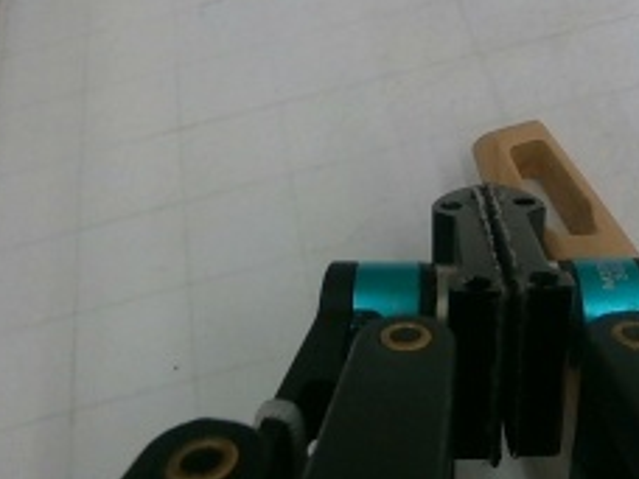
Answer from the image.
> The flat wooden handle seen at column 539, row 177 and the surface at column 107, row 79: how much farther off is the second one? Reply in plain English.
6 cm farther.
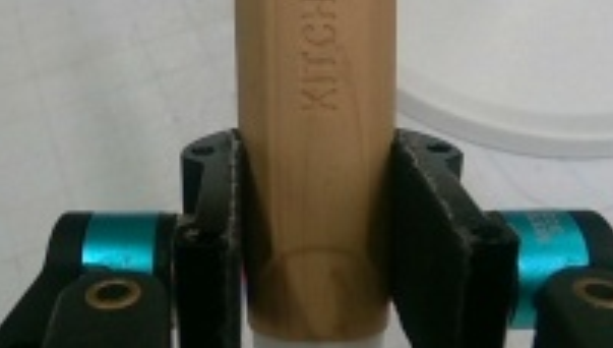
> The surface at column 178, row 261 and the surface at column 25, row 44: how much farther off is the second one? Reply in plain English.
20 cm farther.
